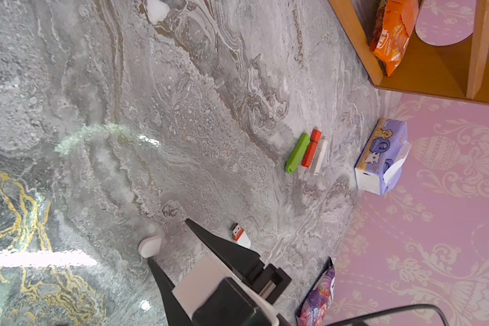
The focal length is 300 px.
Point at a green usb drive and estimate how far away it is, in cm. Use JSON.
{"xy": [296, 157], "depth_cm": 41.7}
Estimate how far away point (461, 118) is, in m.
0.722
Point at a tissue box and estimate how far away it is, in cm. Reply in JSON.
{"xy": [380, 160], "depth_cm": 62.0}
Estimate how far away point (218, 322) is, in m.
0.157
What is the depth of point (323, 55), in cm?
40.1
